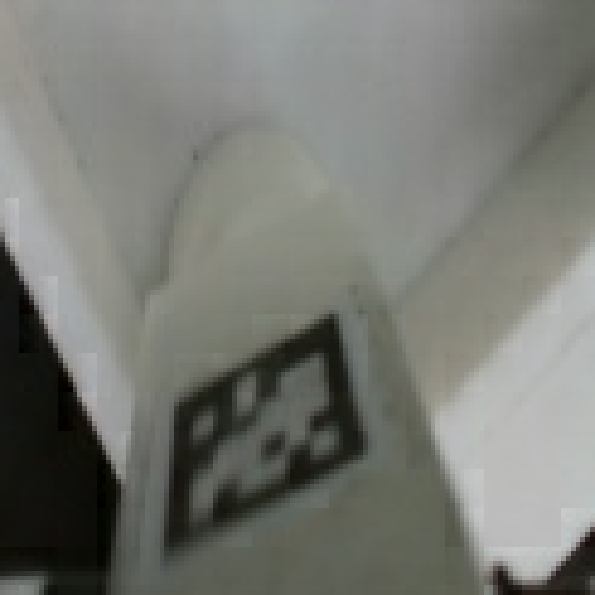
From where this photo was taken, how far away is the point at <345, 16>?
13.6 cm.
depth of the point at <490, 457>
13.0 cm.
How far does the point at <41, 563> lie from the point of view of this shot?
14.8 cm.
